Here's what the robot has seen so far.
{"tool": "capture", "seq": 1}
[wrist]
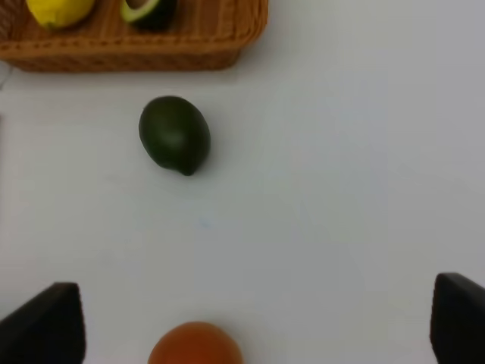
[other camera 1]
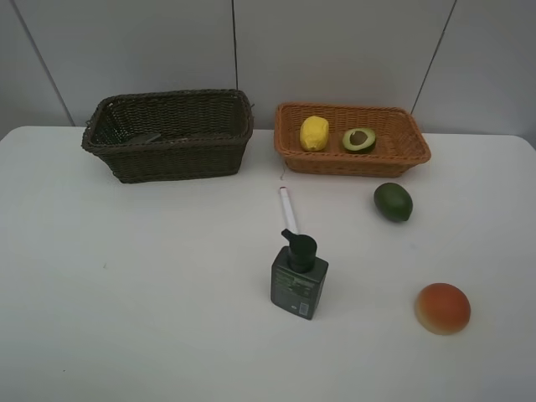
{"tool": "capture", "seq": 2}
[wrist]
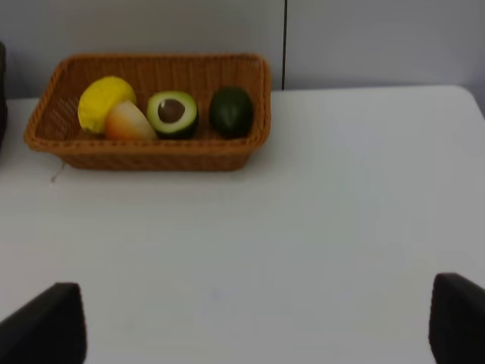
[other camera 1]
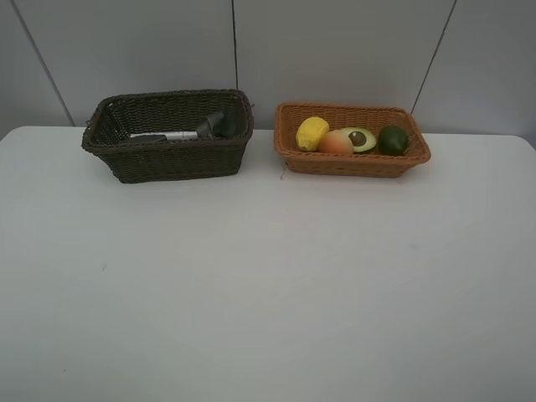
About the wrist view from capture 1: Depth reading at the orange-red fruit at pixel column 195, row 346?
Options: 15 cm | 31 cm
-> 31 cm
